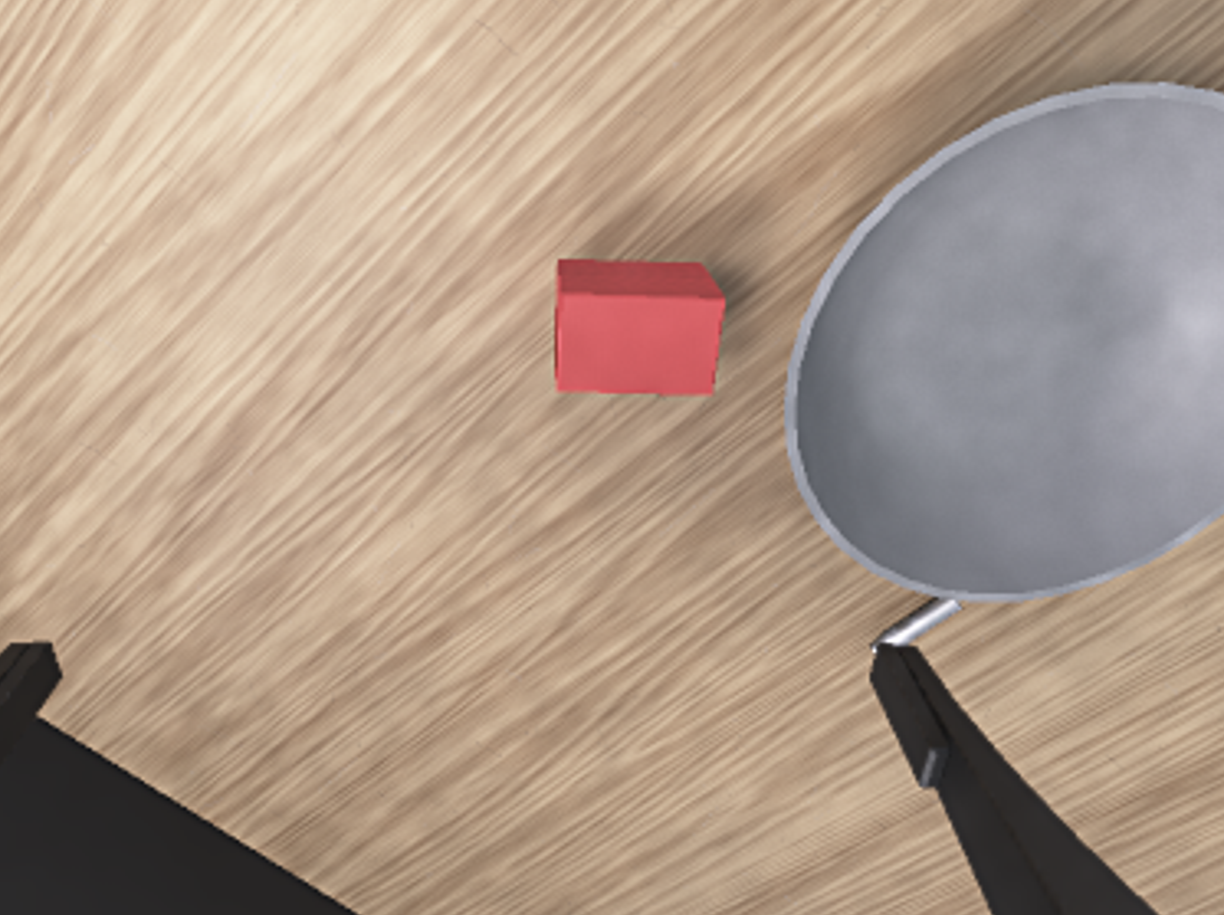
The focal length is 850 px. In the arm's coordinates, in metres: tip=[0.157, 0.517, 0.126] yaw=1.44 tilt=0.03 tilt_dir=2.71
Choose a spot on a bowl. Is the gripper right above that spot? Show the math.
Bowl: at (1068, 342)
Spot straight below the gripper: (505, 308)
Offset right in the picture ≈ 0.166 m
Offset up in the picture ≈ -0.008 m
Picture right, in the arm's axes = (cos(yaw), sin(yaw)) = (cos(1.44), sin(1.44)) = (0.130, 0.991)
Picture up, in the arm's axes = (-sin(yaw), cos(yaw)) = (-0.991, 0.130)
Move = offset right · picture right + offset up · picture up = 0.166 · (0.130, 0.991) + (-0.008) · (-0.991, 0.130) = (0.030, 0.163) m
Target = tip + move = (0.157, 0.517) + (0.030, 0.163) = (0.187, 0.680) m
Length of the move = √(0.030² + 0.163²) = 0.166 m
Lined up (within 0.02 m)? 0.166 ≥ 0.02, so no
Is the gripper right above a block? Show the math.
Block: at (634, 326)
Spot straight below the gripper: (505, 308)
Offset right in the picture ≈ 0.033 m
Offset up in the picture ≈ 0.006 m, ignoring height (the point only appears below the landing spot because of the viewpoint)
Picture right, in the arm's axes = (cos(yaw), sin(yaw)) = (cos(1.44), sin(1.44)) = (0.130, 0.991)
Picture up, in the arm's axes = (-sin(yaw), cos(yaw)) = (-0.991, 0.130)
Move = offset right · picture right + offset up · picture up = 0.033 · (0.130, 0.991) + 0.006 · (-0.991, 0.130) = (-0.002, 0.033) m
Target = tip + move = (0.157, 0.517) + (-0.002, 0.033) = (0.155, 0.550) m
Length of the move = √((-0.002)² + 0.033²) = 0.033 m
Lined up (within 0.02 m)? 0.033 ≥ 0.02, so no
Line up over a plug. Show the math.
Plug: at (917, 621)
Spot straight below the gripper: (505, 308)
Offset right in the picture ≈ 0.140 m
Offset up in the picture ≈ -0.109 m
Picture right, in the arm's axes = (cos(yaw), sin(yaw)) = (cos(1.44), sin(1.44)) = (0.130, 0.991)
Picture up, in the arm's axes = (-sin(yaw), cos(yaw)) = (-0.991, 0.130)
Move = offset right · picture right + offset up · picture up = 0.140 · (0.130, 0.991) + (-0.109) · (-0.991, 0.130) = (0.126, 0.125) m
Target = tip + move = (0.157, 0.517) + (0.126, 0.125) = (0.283, 0.642) m
Length of the move = √(0.126² + 0.125²) = 0.177 m
Lined up before the move (within 0.02 m)? 0.177 ≥ 0.02, so no
